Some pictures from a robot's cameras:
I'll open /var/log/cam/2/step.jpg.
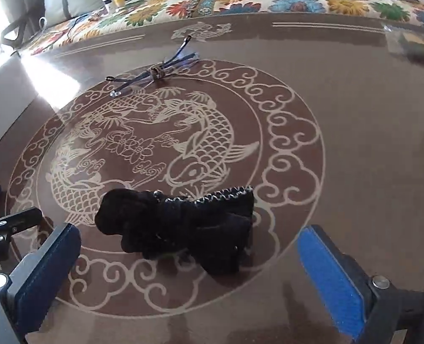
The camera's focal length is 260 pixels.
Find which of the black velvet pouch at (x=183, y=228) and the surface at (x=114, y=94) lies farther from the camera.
surface at (x=114, y=94)
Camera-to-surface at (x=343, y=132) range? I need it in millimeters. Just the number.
216
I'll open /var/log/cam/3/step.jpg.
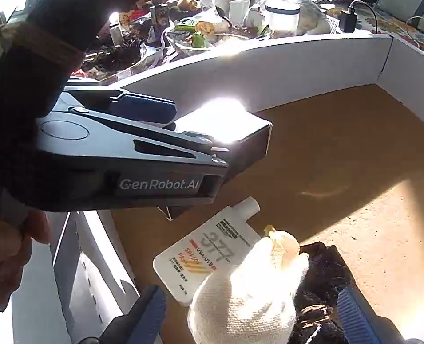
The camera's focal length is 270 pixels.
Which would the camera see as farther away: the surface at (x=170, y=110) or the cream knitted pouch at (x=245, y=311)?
surface at (x=170, y=110)
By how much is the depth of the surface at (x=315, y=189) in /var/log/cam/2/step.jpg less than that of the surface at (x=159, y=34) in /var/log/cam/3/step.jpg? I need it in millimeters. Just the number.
494
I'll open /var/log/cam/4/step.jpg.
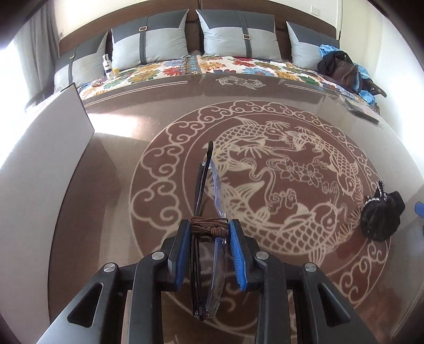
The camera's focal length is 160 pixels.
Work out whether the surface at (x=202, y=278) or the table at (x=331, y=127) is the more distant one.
table at (x=331, y=127)
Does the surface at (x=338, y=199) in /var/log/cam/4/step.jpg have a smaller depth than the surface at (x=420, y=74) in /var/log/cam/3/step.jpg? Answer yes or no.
yes
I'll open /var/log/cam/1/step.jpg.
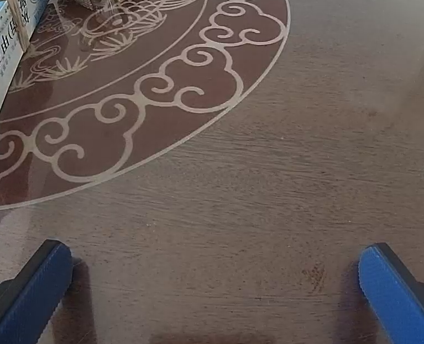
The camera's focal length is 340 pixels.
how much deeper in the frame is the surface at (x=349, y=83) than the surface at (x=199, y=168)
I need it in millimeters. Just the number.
27
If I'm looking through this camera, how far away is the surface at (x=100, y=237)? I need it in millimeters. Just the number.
121
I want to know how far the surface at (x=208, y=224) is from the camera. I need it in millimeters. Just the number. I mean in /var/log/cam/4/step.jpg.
120
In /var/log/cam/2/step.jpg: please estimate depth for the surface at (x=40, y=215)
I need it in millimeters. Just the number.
206
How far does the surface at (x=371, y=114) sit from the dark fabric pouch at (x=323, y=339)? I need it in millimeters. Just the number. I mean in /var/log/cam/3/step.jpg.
317
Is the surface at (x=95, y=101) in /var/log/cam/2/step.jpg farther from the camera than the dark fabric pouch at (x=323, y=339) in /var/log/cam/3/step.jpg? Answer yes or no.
yes
